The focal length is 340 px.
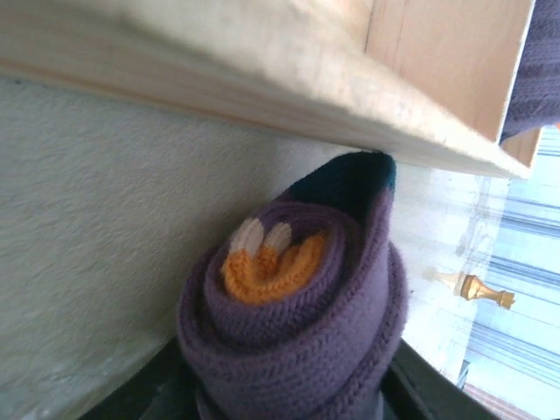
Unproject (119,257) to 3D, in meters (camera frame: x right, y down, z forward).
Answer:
(-0.034, 0.011, 0.074)

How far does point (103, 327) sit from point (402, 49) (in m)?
0.115

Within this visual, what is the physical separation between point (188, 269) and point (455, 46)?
0.321 feet

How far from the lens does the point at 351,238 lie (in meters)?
0.074

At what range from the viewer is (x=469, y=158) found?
8.6 centimetres

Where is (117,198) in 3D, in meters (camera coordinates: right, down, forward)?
(-0.033, -0.002, 0.071)

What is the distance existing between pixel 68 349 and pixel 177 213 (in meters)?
0.036

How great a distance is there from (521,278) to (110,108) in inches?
23.85

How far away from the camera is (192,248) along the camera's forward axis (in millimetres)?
88

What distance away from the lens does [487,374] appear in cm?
54.4

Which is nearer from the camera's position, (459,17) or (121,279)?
(121,279)

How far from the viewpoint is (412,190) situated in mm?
194

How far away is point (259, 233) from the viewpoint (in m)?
0.081

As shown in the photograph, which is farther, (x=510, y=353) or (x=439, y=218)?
(x=510, y=353)

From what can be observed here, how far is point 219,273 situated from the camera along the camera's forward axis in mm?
73

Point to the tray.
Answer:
[219,70]

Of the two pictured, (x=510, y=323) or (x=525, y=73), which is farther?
(x=510, y=323)

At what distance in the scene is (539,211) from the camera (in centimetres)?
47.7
